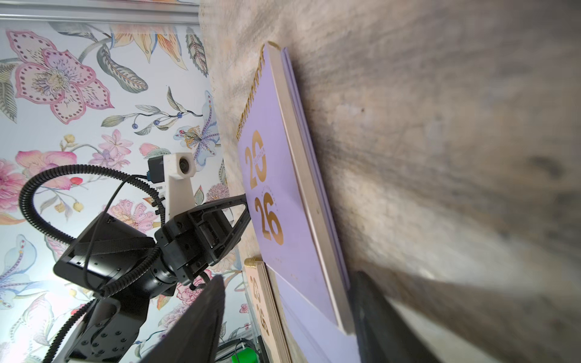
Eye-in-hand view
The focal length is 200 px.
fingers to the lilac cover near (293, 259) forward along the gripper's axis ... 0.028 m
